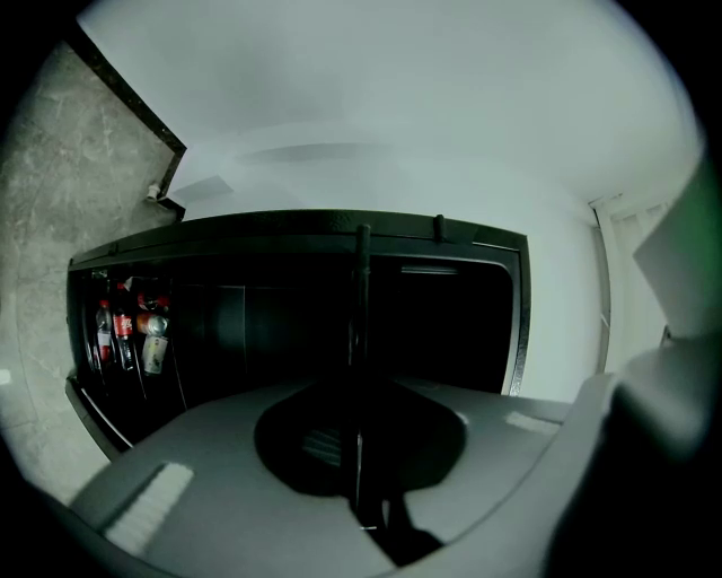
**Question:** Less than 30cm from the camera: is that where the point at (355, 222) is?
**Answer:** Yes

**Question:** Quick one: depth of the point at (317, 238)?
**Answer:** 11.7cm

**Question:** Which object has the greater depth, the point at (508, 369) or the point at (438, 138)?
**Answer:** The point at (438, 138)

